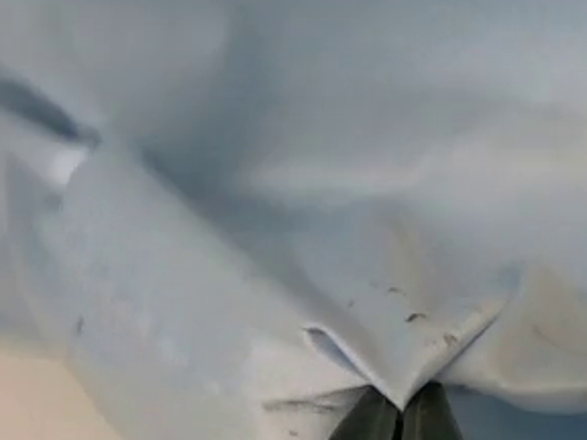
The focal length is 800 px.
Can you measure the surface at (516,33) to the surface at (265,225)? Approximately 0.130 m
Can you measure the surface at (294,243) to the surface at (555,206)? Approximately 0.106 m
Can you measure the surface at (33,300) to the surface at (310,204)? Approximately 0.131 m
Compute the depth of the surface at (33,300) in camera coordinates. Approximately 0.370 m
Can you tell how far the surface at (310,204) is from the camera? Approximately 0.336 m
